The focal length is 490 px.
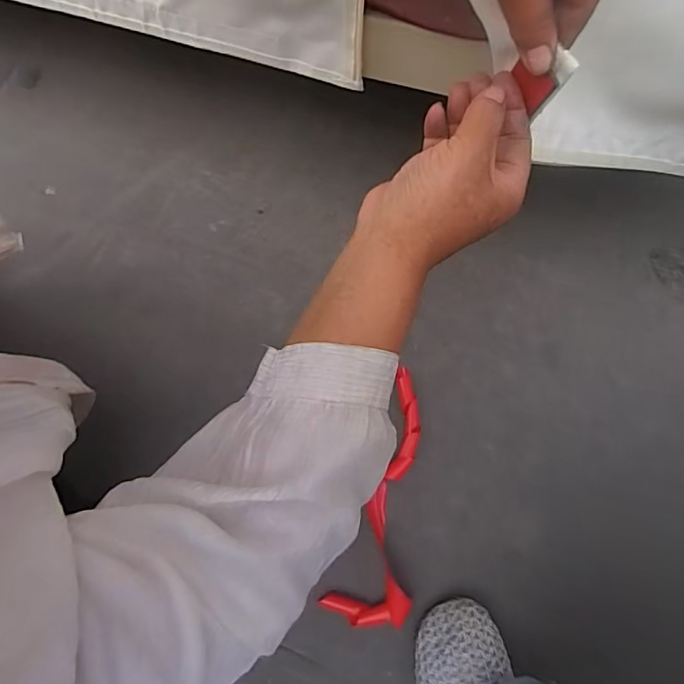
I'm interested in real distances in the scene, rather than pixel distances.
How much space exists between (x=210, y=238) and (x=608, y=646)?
65.1cm

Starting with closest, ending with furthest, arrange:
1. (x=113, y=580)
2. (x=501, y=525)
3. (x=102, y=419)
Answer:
1. (x=113, y=580)
2. (x=501, y=525)
3. (x=102, y=419)

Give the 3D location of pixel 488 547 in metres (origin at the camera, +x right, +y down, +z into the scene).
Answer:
(0.162, 0.226, 0.542)

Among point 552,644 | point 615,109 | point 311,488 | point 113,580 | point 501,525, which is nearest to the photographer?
point 113,580

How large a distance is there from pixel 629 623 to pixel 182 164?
78.8 cm

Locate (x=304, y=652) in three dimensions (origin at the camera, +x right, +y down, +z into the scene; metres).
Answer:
(-0.040, 0.328, 0.518)

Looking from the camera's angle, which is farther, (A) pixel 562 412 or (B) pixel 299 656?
(A) pixel 562 412

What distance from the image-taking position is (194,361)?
644 millimetres

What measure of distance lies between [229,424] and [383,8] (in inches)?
13.89

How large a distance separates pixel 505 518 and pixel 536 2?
0.483 metres

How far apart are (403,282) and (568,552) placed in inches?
16.64

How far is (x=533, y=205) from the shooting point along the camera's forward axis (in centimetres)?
70.9

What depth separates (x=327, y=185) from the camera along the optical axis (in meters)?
0.678

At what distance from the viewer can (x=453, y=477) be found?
56.7cm

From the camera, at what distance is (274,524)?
241mm

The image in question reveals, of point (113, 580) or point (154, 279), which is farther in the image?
point (154, 279)

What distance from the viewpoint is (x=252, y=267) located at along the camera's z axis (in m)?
0.670

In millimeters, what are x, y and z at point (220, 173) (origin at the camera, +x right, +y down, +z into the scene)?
(-176, -244, 711)

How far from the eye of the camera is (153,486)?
249 millimetres

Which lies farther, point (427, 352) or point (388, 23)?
point (427, 352)

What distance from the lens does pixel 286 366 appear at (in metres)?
0.270

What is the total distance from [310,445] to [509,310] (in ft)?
1.543

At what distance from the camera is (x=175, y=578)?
0.688 feet
